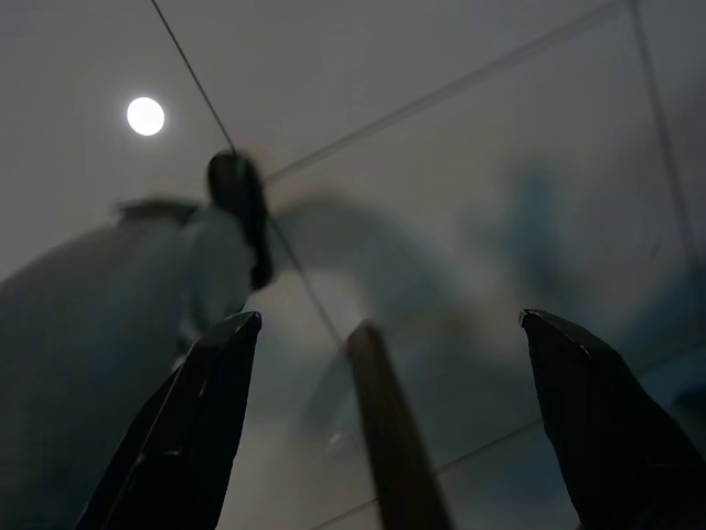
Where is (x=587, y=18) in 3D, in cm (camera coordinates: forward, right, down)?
(55.9, 29.8, -30.5)

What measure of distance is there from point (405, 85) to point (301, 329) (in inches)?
13.72

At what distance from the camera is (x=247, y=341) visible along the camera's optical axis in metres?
0.10

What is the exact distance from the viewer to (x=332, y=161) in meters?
0.57

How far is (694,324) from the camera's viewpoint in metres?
0.74

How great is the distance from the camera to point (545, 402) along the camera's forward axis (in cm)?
10.0

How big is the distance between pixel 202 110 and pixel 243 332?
51.2 centimetres

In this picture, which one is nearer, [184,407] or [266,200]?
[184,407]

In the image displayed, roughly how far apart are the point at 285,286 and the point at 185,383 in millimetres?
533

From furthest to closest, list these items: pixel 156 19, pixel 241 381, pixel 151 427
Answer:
1. pixel 156 19
2. pixel 241 381
3. pixel 151 427

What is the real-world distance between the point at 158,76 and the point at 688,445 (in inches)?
23.63

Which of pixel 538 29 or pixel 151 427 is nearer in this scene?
pixel 151 427

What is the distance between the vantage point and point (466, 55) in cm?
55.4

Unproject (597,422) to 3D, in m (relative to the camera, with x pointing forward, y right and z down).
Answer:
(0.079, 0.044, 0.029)

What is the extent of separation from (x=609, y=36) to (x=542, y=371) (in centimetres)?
63.5

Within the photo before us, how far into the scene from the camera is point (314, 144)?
0.56 meters

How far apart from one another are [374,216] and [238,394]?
0.51m

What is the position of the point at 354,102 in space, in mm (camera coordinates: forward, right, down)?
(552, 4, -195)

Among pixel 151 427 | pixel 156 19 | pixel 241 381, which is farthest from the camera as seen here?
pixel 156 19

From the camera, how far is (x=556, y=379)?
95 mm

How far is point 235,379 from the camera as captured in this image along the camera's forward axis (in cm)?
9.2

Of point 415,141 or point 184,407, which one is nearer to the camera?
point 184,407

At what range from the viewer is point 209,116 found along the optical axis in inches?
21.53
